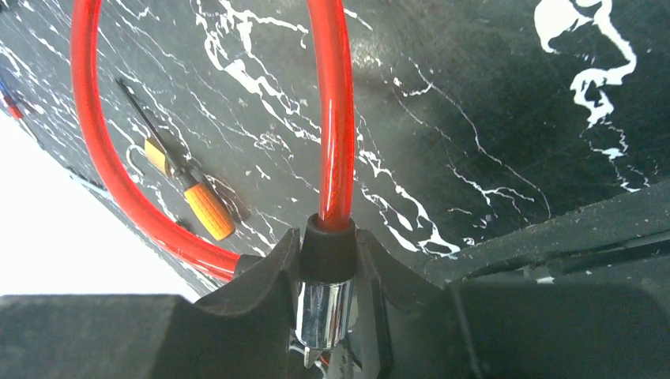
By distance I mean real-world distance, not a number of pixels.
The estimated distance from the spot at (611, 178) to the spot at (485, 159) is fifty-one millimetres.
Looking at the spot at (169, 29) and the spot at (461, 99), what sits nearer the lens is the spot at (461, 99).
Of the spot at (485, 159) and the spot at (539, 18), the camera is farther from the spot at (485, 159).
Relative to the camera, the spot at (73, 266) sits at a depth of six hundred fifty-seven millimetres.
The spot at (255, 28) appears at a camera distance of one hundred ninety-nine millimetres.
Relative to the camera, the spot at (611, 178) sits at a depth of one hundred forty-four millimetres.
